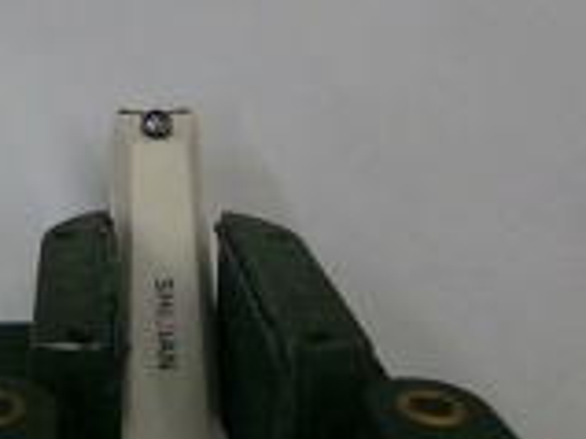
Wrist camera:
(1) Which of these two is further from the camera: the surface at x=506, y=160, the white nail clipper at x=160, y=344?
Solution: surface at x=506, y=160
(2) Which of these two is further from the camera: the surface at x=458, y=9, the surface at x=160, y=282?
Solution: surface at x=458, y=9
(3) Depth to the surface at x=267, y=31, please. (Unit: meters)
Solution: 0.148
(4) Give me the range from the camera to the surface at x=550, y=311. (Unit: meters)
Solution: 0.134
